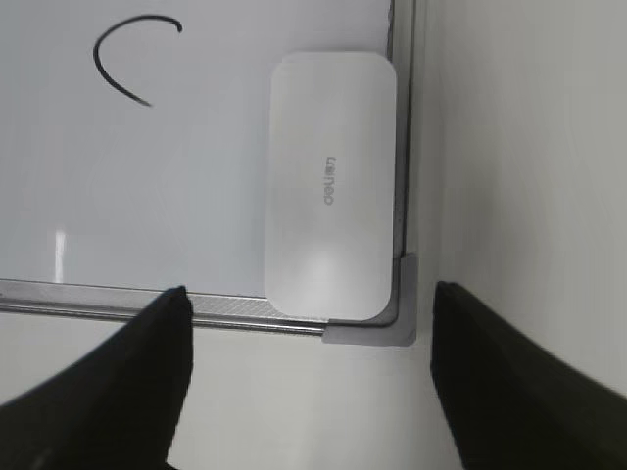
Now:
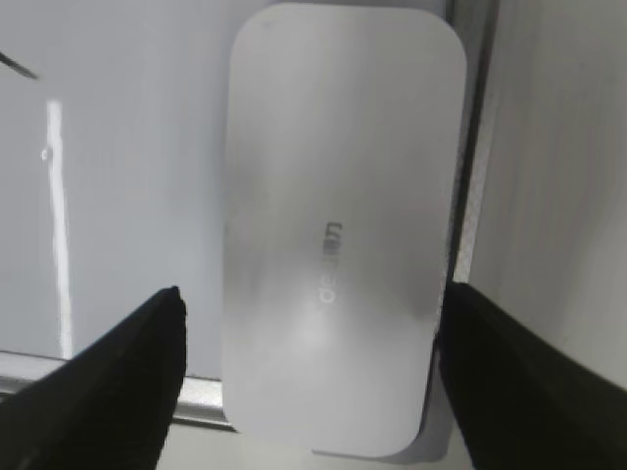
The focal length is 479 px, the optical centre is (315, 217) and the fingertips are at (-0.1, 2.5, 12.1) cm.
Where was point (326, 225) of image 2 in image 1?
[327, 158]
